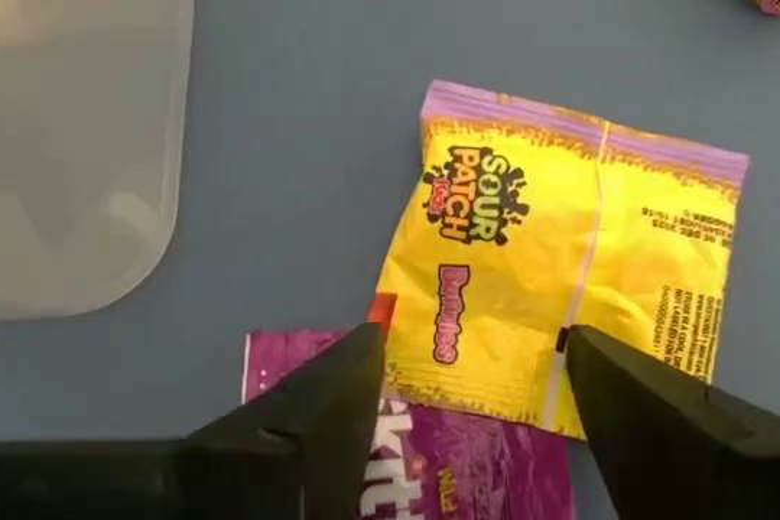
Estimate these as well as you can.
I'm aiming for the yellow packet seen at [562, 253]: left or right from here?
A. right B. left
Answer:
A.
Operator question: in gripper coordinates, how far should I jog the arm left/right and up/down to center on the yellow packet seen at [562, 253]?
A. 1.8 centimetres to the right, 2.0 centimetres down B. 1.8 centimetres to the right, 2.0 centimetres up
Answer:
B.
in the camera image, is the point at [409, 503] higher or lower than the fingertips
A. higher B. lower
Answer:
B.
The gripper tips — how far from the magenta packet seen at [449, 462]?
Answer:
2.7 centimetres
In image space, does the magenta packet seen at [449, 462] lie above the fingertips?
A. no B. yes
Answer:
A.
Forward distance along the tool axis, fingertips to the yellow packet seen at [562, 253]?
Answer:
0.5 centimetres
